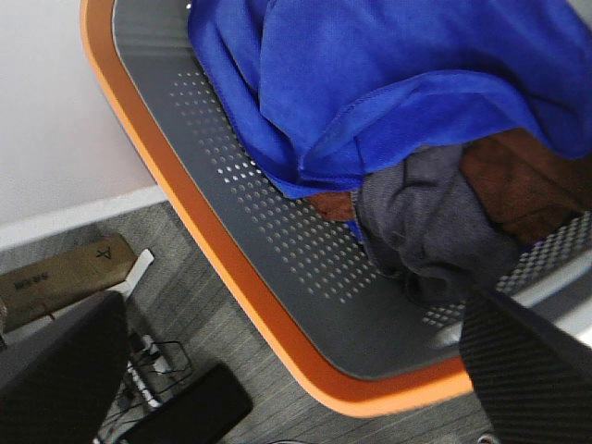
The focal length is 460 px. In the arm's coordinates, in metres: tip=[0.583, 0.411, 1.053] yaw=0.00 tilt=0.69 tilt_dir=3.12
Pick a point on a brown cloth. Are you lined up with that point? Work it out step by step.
Brown cloth: pixel (527, 181)
Going straight down, the gripper lands at: (538, 147)
Offset right in the picture: about -0.002 m
Offset up in the picture: about -0.024 m
Picture right, in the arm's axes = (cos(yaw), sin(yaw)) = (cos(0.00), sin(0.00)) = (1.000, 0.000)
Picture up, in the arm's axes = (-sin(yaw), cos(yaw)) = (0.000, 1.000)
Move = offset right * picture right + offset up * picture up = -0.002 * (1.000, 0.000) + (-0.024) * (0.000, 1.000) = (-0.002, -0.024) m
New position = tip + move = (0.583, 0.411) + (-0.002, -0.024) = (0.581, 0.387) m
Distance to move = sqrt((-0.002)^2 + (-0.024)^2) = 0.024 m
Lined up (within 0.02 m)? 0.024 >= 0.02, so no
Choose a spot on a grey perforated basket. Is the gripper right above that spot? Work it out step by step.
Grey perforated basket: pixel (277, 250)
Going straight down, the gripper lands at: (538, 147)
Offset right in the picture: about -0.152 m
Offset up in the picture: about -0.092 m
Picture right, in the arm's axes = (cos(yaw), sin(yaw)) = (cos(0.00), sin(0.00)) = (1.000, 0.000)
Picture up, in the arm's axes = (-sin(yaw), cos(yaw)) = (0.000, 1.000)
Move = offset right * picture right + offset up * picture up = -0.152 * (1.000, 0.000) + (-0.092) * (0.000, 1.000) = (-0.152, -0.092) m
New position = tip + move = (0.583, 0.411) + (-0.152, -0.092) = (0.431, 0.319) m
Distance to move = sqrt((-0.152)^2 + (-0.092)^2) = 0.178 m
Lined up (within 0.02 m)? 0.178 >= 0.02, so no
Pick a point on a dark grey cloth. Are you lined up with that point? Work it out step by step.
Dark grey cloth: pixel (425, 223)
Going straight down, the gripper lands at: (538, 147)
Offset right in the picture: about -0.061 m
Offset up in the picture: about -0.065 m
Picture right, in the arm's axes = (cos(yaw), sin(yaw)) = (cos(0.00), sin(0.00)) = (1.000, 0.000)
Picture up, in the arm's axes = (-sin(yaw), cos(yaw)) = (0.000, 1.000)
Move = offset right * picture right + offset up * picture up = -0.061 * (1.000, 0.000) + (-0.065) * (0.000, 1.000) = (-0.061, -0.065) m
New position = tip + move = (0.583, 0.411) + (-0.061, -0.065) = (0.522, 0.346) m
Distance to move = sqrt((-0.061)^2 + (-0.065)^2) = 0.089 m
Lined up (within 0.02 m)? 0.089 >= 0.02, so no
